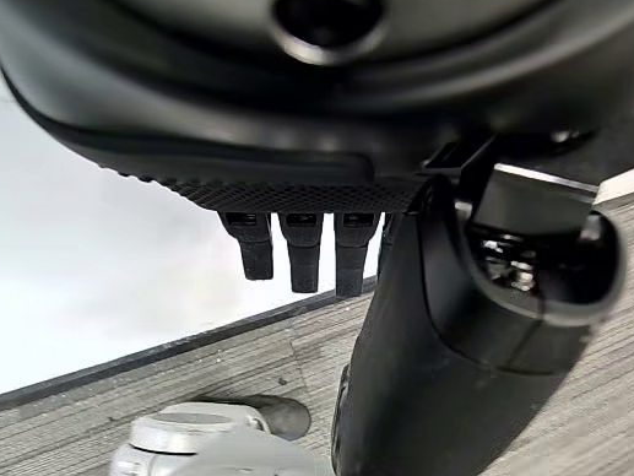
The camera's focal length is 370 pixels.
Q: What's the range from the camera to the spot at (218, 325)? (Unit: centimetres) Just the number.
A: 53.9
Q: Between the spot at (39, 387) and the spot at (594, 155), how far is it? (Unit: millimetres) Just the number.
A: 622
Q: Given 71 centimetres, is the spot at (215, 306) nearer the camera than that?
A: yes
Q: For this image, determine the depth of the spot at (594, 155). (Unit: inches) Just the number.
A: 1.9
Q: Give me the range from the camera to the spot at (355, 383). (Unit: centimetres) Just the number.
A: 7.8
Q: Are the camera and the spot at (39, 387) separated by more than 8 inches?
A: yes
